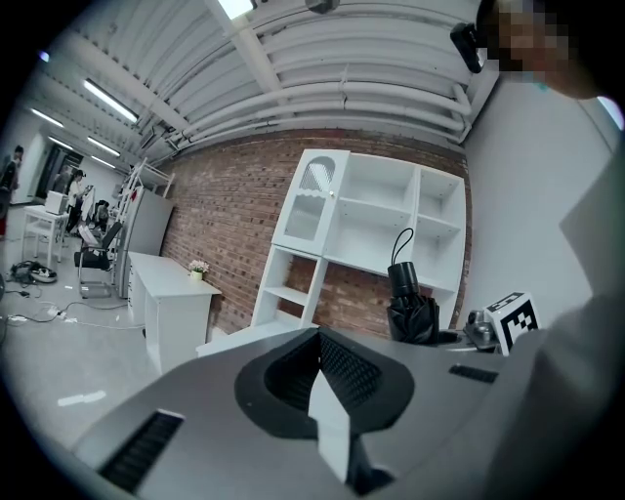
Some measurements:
Depth-wise, of the point at column 220, row 275 and the point at column 424, row 184, the nearer is the point at column 424, row 184.
The range from the camera to the point at column 253, row 173 is one hundred thirty-four centimetres.
Measured from the camera, the closer of the point at column 209, row 129 and the point at column 264, row 241 is the point at column 264, row 241.
